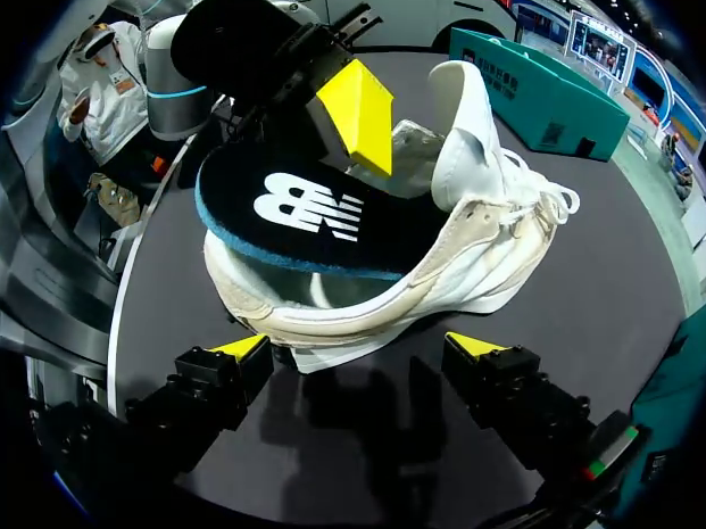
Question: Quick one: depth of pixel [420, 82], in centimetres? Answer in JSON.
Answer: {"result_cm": 40.4}

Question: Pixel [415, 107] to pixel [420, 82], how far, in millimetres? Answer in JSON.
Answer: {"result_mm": 151}

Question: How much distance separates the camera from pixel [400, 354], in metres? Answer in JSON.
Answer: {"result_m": 0.170}

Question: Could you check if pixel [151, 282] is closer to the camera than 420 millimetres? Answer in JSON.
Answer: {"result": true}

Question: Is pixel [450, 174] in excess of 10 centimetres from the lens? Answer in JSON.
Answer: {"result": false}

